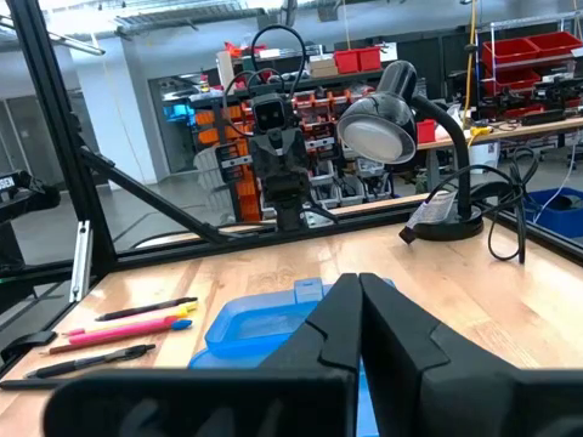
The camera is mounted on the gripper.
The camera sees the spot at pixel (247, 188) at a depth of 2.313 metres.
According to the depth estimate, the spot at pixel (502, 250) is 0.543 metres from the camera.
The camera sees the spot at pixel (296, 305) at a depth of 0.474 metres.
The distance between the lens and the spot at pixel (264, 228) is 0.780 metres.
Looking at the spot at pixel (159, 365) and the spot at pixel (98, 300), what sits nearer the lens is the spot at pixel (159, 365).
